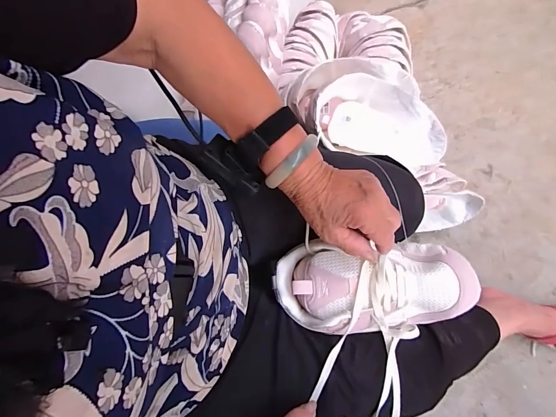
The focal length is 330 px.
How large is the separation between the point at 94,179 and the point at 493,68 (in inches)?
39.78

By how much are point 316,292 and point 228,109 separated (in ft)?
0.702

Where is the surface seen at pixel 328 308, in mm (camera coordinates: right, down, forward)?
(56, 111, 364)

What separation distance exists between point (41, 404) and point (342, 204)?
0.811 ft

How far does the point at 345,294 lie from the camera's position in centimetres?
36.1

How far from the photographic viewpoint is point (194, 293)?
30.1 cm

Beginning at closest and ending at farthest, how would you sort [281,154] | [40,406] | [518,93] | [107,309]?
[40,406], [107,309], [281,154], [518,93]

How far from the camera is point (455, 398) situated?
0.684 meters

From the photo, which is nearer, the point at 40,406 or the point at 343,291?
the point at 40,406

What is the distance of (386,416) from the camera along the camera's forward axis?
0.394 meters

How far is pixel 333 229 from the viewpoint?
308 mm

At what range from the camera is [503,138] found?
809mm

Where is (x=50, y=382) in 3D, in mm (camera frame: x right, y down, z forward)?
(-127, 98, 184)

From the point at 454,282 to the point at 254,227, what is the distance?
9.24 inches

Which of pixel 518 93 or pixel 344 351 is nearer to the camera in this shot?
pixel 344 351

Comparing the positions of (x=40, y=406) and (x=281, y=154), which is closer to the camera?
(x=40, y=406)

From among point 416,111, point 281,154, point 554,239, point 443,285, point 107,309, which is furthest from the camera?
point 554,239

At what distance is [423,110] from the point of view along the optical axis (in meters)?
0.513

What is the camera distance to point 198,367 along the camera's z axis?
0.309m

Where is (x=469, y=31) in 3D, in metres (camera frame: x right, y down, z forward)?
(0.528, -0.487, 0.906)

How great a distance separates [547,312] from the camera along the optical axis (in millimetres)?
631

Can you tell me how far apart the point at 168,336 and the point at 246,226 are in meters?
0.187

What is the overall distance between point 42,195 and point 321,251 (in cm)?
28.5
